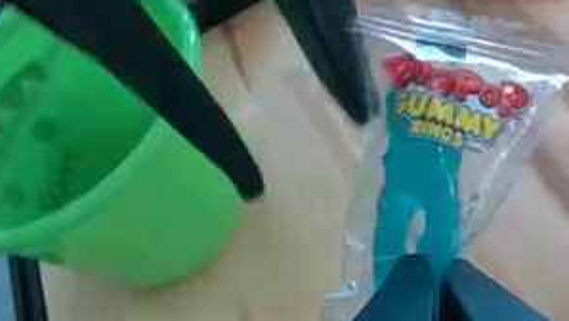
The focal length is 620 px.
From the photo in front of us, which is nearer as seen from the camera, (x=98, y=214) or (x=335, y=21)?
(x=335, y=21)

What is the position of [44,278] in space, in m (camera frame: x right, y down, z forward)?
(-0.162, 0.081, 0.453)

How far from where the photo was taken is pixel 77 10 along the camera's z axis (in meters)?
0.109

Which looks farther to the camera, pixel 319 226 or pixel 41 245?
pixel 319 226

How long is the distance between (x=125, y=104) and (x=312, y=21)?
1.112ft

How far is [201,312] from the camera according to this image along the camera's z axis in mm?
391

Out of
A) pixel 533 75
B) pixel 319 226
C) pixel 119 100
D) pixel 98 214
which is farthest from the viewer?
pixel 119 100

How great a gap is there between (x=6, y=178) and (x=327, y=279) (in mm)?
201

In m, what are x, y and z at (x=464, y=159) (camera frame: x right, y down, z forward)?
(0.032, 0.000, 0.105)

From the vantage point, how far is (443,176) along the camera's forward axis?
0.106 meters

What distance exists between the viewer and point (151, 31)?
0.112m

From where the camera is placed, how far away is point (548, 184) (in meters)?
0.346

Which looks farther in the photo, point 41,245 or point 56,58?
point 56,58

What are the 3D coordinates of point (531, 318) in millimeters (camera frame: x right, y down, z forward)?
(32, 20, 75)

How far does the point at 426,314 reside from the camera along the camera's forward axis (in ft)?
0.256

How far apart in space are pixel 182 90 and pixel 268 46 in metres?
0.390

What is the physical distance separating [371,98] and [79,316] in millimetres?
361

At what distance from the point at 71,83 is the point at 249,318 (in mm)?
187

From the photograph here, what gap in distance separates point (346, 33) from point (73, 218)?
0.673 ft

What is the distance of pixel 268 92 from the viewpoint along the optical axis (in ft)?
1.537

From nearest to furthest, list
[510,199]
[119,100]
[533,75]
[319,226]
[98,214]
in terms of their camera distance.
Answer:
1. [533,75]
2. [98,214]
3. [510,199]
4. [319,226]
5. [119,100]

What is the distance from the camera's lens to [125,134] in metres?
0.445

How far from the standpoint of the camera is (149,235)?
33.7 centimetres
